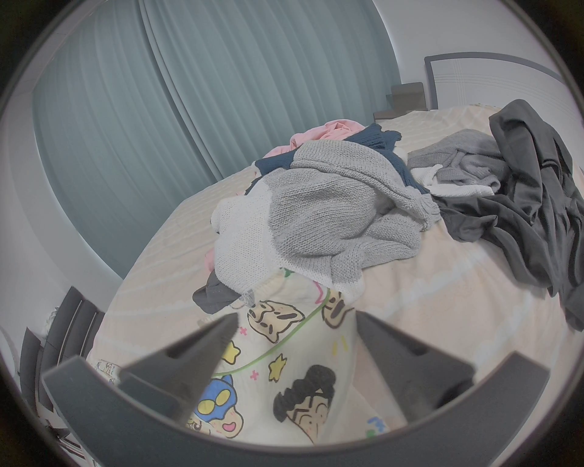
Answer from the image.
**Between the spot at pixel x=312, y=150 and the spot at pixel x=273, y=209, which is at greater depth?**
spot at pixel x=312, y=150

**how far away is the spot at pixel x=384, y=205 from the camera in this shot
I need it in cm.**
15.1

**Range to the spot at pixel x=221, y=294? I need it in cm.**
13.8

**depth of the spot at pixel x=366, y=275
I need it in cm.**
14.3

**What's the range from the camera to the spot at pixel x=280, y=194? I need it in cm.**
13.7

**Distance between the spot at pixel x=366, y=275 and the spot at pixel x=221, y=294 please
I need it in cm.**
14.1

